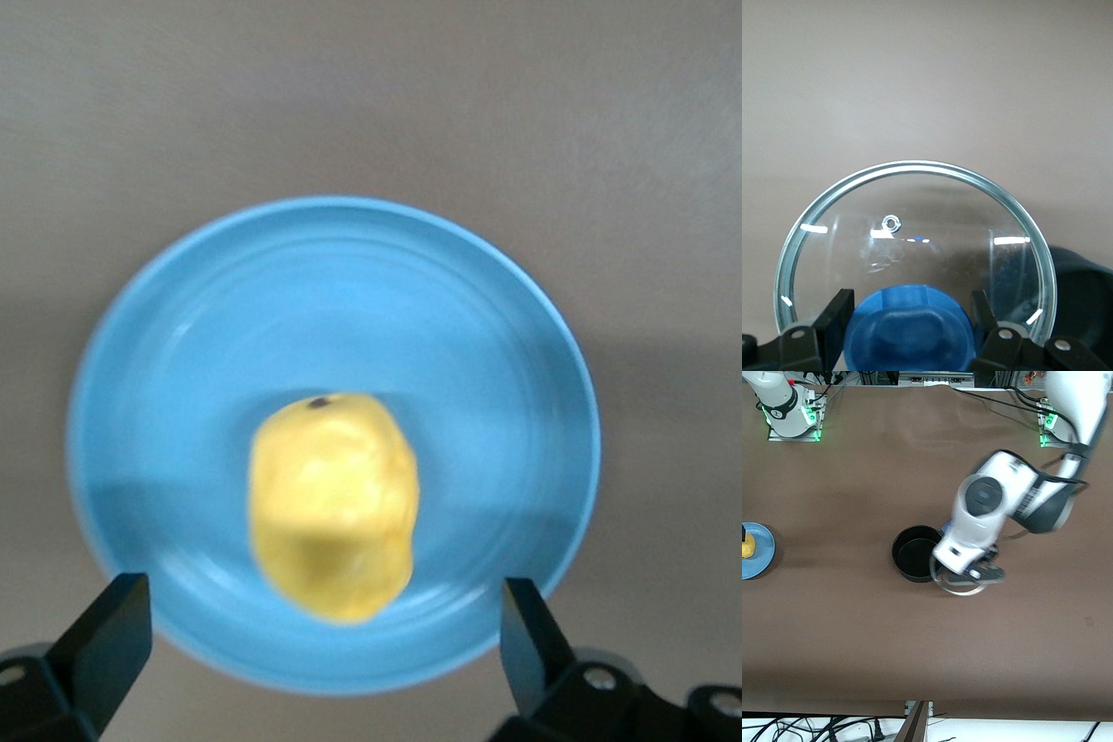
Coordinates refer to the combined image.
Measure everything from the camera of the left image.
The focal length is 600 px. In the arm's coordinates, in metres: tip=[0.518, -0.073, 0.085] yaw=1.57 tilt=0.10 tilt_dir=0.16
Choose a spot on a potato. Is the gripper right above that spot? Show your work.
Potato: at (335, 506)
Where the gripper would land: (335, 528)
Error right in the image ≈ 0.000 m
Error up in the image ≈ 0.008 m
Image right, in the arm's axes = (cos(yaw), sin(yaw)) = (cos(1.57), sin(1.57)) = (0.001, 1.000)
Image up, in the arm's axes = (-sin(yaw), cos(yaw)) = (-1.000, 0.001)
Move = error right × image right + error up × image up = 0.000 × (0.001, 1.000) + 0.008 × (-1.000, 0.001) = (-0.008, 0.000) m
Target = tip + move = (0.518, -0.073) + (-0.008, 0.000) = (0.510, -0.073) m
Distance to move = √((-0.008)² + 0.000²) = 0.008 m
Lined up (within 0.02 m)? 0.008 < 0.02, so yes
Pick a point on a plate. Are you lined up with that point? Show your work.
Plate: at (491, 356)
Where the gripper would land: (335, 528)
Error right in the image ≈ 0.061 m
Error up in the image ≈ 0.049 m
Image right, in the arm's axes = (cos(yaw), sin(yaw)) = (cos(1.57), sin(1.57)) = (0.001, 1.000)
Image up, in the arm's axes = (-sin(yaw), cos(yaw)) = (-1.000, 0.001)
Move = error right × image right + error up × image up = 0.061 × (0.001, 1.000) + 0.049 × (-1.000, 0.001) = (-0.049, 0.061) m
Target = tip + move = (0.518, -0.073) + (-0.049, 0.061) = (0.469, -0.012) m
Distance to move = √((-0.049)² + 0.061²) = 0.078 m
Lined up (within 0.02 m)? 0.078 ≥ 0.02, so no
